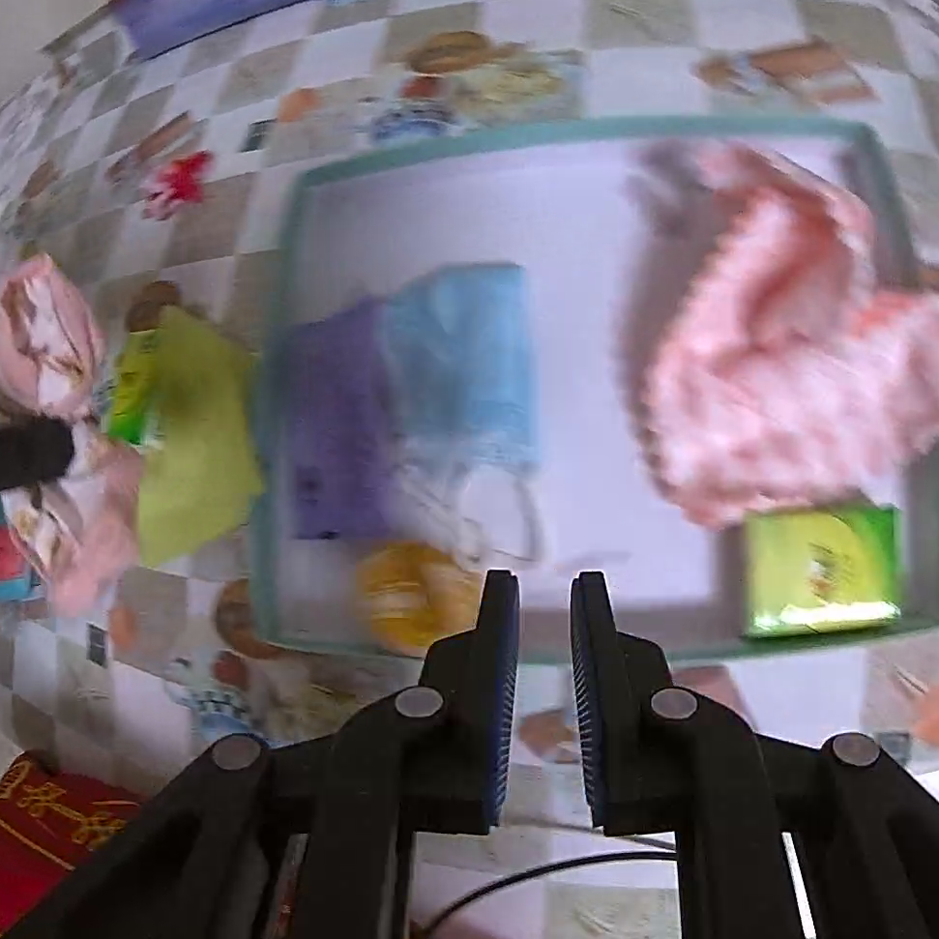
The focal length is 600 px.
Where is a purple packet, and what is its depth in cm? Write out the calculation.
Location: (335, 411)
Endpoints: (332, 316), (343, 537)
Apparent size = sqrt((343 - 332)^2 + (537 - 316)^2) = 221 px
Actual size: about 9.7 cm
Depth = focal length * actual size / apparent size = 600 * 9.7 / 221 = 26.3 cm
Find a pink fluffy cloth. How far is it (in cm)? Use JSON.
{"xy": [792, 385], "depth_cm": 21.8}
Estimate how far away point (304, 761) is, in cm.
6.7
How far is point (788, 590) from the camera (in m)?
0.203
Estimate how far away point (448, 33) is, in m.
0.315
